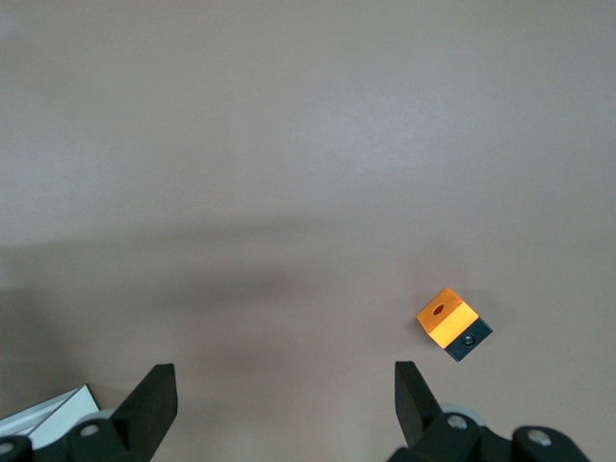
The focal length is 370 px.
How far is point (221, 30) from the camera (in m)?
0.56
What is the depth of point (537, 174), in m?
0.58
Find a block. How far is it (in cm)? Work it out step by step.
Position in the image: (449, 321)
Endpoints: (432, 301), (474, 346)
Size in the image = √((474 − 432)² + (346 − 301)²) = 62 px
True size ≈ 9.0 cm
Distance = focal length × true size ÷ size in the image = 370 × 9.0 ÷ 62 = 53.7 cm
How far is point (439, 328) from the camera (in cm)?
54.5
